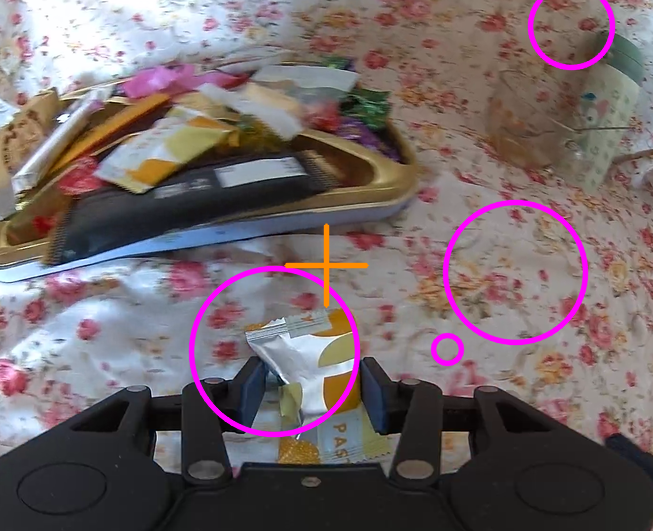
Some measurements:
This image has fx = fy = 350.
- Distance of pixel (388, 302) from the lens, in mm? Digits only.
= 195
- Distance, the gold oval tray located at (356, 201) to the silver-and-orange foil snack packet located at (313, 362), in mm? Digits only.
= 103
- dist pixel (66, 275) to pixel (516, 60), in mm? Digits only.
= 457
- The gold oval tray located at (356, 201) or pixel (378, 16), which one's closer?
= gold oval tray located at (356, 201)
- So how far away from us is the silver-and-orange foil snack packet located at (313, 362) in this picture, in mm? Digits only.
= 123
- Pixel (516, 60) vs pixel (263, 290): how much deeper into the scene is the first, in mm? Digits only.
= 116
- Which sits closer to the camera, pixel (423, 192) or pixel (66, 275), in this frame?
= pixel (66, 275)
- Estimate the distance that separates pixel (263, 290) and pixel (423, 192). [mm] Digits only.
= 131
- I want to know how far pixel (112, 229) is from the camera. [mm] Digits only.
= 137
